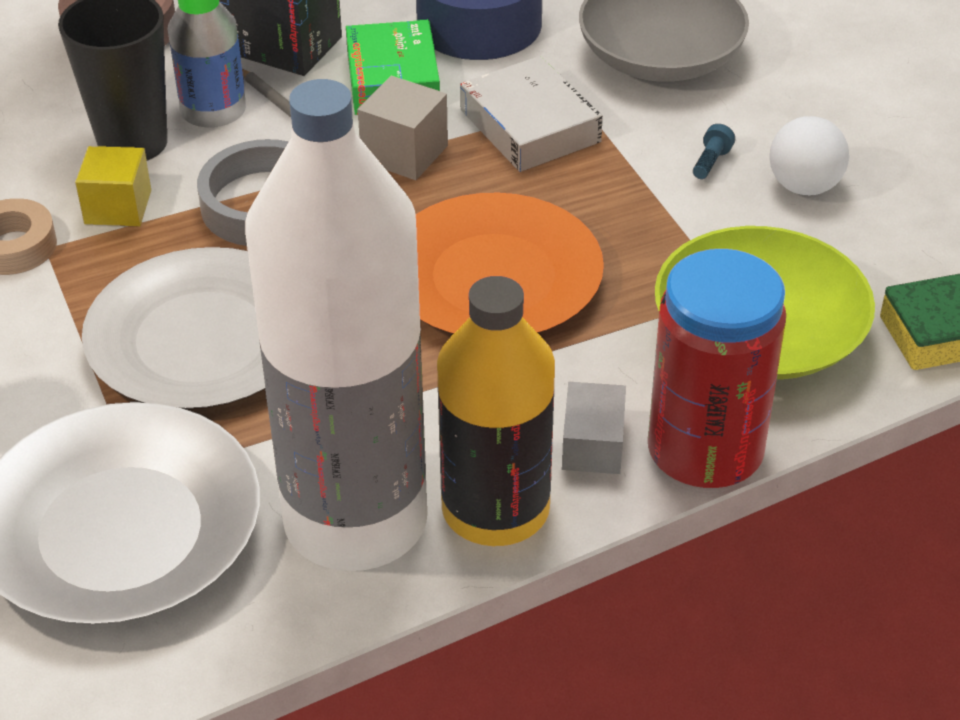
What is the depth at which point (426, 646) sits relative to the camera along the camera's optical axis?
102.6 cm

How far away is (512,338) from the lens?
0.961 m

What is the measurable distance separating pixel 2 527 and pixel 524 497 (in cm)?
31.1

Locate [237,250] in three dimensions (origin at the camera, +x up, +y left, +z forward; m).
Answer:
(0.076, 0.168, 1.222)

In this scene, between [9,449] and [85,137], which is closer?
[9,449]

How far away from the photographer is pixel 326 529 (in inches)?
40.01

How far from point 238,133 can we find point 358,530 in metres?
0.439

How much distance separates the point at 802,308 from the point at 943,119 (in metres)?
0.256

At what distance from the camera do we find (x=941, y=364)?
115.7 centimetres

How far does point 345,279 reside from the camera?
87.9 cm

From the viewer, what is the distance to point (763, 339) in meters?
1.001

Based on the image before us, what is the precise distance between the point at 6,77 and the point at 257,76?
201 millimetres

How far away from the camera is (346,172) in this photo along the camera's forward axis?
86.4cm

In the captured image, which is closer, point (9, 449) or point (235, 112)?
point (9, 449)

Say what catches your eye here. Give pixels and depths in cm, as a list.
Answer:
- ball (809, 155): 124.5 cm
- jar (716, 367): 100.4 cm

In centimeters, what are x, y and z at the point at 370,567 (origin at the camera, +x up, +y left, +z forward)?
(-12.3, 6.5, 104.0)

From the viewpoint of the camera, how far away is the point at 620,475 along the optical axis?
1.093m
